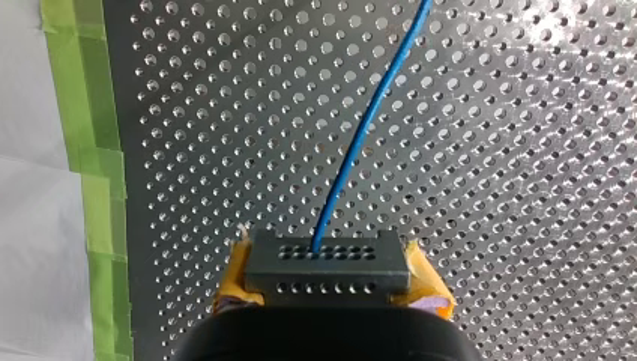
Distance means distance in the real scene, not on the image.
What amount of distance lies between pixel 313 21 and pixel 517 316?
0.327m

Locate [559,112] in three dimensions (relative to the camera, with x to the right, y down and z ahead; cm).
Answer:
(18.7, -6.3, 35.6)

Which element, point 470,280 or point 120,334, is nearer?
point 470,280

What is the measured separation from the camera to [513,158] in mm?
373

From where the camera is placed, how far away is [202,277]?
444 millimetres

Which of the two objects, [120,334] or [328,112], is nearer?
[328,112]

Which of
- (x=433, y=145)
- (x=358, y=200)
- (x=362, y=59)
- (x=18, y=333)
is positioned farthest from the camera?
(x=18, y=333)

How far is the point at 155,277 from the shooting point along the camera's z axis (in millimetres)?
448

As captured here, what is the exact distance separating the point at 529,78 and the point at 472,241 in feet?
0.476

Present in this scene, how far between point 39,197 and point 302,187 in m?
0.248

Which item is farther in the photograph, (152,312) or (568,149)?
(152,312)

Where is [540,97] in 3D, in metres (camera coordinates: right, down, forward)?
(0.170, -0.074, 0.352)

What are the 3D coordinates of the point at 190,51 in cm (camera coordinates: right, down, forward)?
(-10.3, -11.1, 35.8)

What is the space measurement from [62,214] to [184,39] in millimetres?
209

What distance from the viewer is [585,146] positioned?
14.37 inches

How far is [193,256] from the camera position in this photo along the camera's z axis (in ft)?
1.426

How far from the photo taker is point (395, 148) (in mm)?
377

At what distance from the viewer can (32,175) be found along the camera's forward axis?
0.414m

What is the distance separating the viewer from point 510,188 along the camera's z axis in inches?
15.12

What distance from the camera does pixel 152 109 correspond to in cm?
37.9

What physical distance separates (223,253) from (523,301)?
287mm

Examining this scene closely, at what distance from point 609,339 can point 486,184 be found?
21.0 cm

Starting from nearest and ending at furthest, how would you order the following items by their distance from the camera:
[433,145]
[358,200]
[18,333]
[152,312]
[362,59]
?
[362,59], [433,145], [358,200], [152,312], [18,333]
